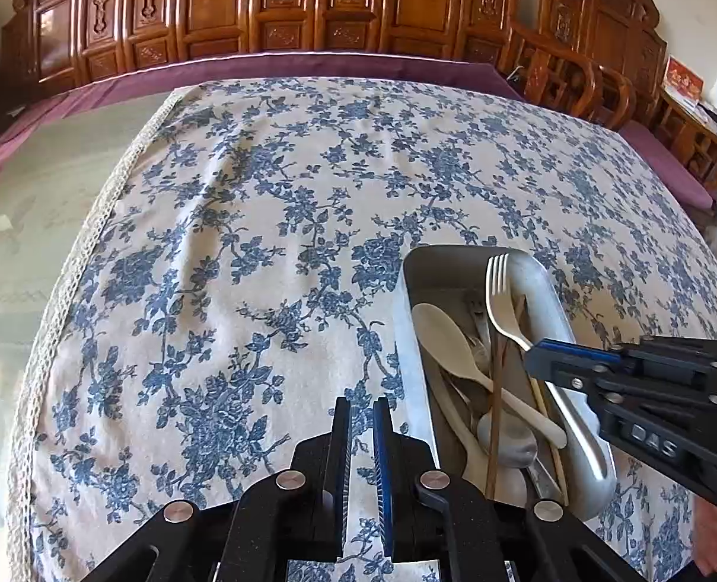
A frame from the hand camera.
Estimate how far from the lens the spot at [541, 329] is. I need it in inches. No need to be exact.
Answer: around 11 in
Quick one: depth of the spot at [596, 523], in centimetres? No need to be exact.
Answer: around 19 cm
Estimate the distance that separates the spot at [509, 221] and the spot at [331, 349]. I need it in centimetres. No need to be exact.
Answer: around 25 cm
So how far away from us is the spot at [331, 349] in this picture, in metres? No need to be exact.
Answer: around 0.27 m
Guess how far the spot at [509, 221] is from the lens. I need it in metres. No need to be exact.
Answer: around 0.38 m
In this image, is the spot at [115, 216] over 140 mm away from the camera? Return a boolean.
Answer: true
